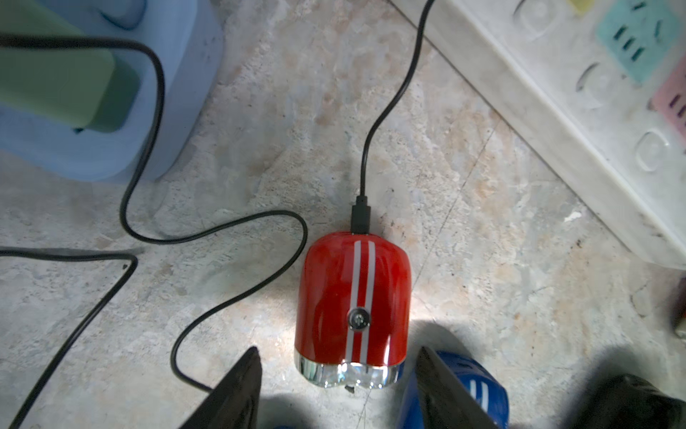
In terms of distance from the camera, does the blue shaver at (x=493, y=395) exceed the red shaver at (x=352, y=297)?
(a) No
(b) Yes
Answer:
b
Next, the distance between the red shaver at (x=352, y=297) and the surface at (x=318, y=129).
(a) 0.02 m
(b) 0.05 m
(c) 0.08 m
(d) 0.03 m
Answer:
c
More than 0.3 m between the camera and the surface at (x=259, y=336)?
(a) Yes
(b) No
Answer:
b
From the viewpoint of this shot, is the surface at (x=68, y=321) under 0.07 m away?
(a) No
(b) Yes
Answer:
a
